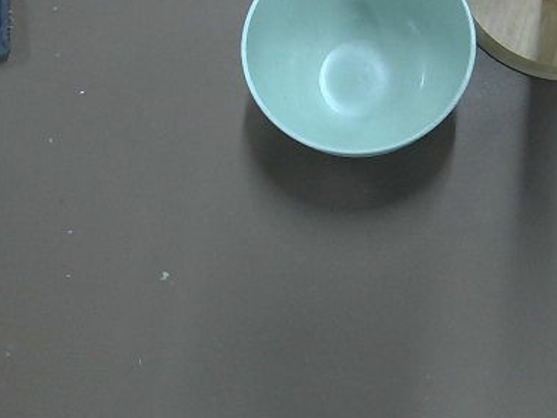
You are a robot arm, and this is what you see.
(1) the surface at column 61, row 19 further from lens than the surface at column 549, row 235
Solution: yep
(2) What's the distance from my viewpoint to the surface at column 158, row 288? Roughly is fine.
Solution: 42 cm
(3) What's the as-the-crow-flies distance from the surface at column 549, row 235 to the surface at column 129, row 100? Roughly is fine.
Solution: 28 cm
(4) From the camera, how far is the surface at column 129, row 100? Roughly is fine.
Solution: 45 cm
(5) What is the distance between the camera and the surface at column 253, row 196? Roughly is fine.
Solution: 42 cm
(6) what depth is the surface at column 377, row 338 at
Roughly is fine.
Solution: 40 cm
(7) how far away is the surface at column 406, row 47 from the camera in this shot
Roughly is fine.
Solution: 41 cm
